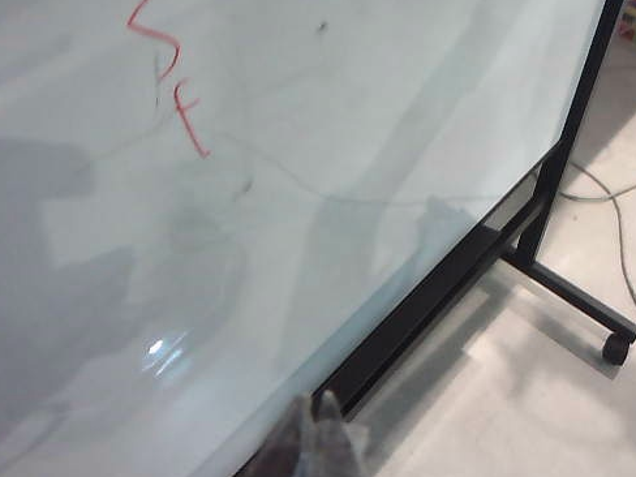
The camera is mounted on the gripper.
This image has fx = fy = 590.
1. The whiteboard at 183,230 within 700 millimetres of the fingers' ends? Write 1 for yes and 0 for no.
1
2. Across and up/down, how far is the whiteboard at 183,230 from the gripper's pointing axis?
110 millimetres left, 124 millimetres down
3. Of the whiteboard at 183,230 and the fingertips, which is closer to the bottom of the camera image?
the fingertips
